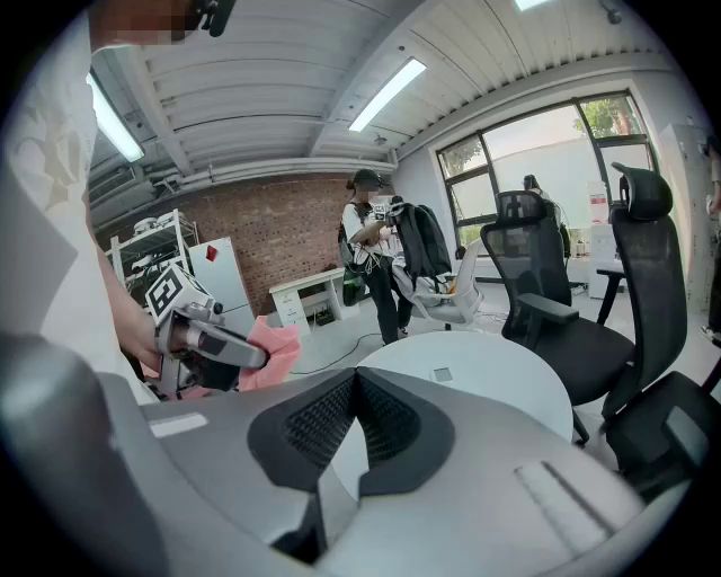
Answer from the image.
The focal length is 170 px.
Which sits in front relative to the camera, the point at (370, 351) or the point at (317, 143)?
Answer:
The point at (370, 351).
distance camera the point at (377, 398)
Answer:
Around 0.3 feet.
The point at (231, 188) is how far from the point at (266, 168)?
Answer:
Around 2.2 feet.
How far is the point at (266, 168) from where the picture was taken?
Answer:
Around 7.0 feet.
